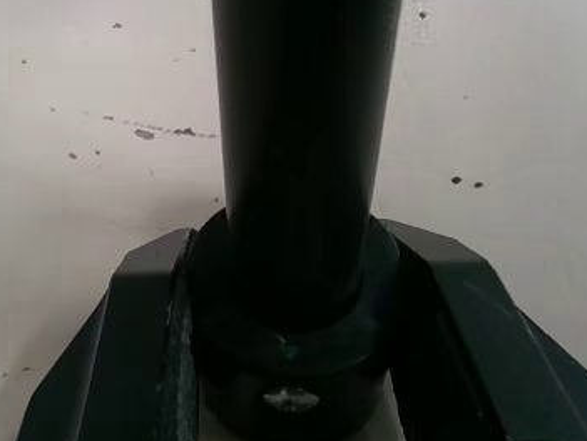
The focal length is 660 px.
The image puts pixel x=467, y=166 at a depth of 5.6 inches.
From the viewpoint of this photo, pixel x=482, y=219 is 5.2 inches away.
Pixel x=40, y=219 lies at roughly 4.9 inches from the camera.
